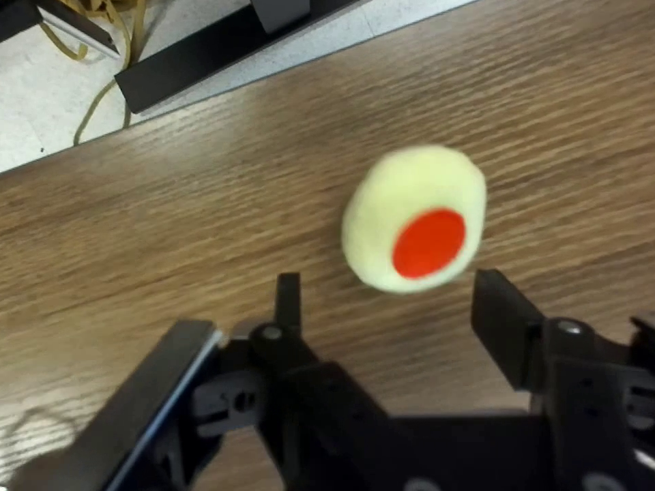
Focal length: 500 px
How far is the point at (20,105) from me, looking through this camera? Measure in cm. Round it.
91

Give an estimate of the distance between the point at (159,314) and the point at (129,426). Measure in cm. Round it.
14

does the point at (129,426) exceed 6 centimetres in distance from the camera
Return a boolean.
True

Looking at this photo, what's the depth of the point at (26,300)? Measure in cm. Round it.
22

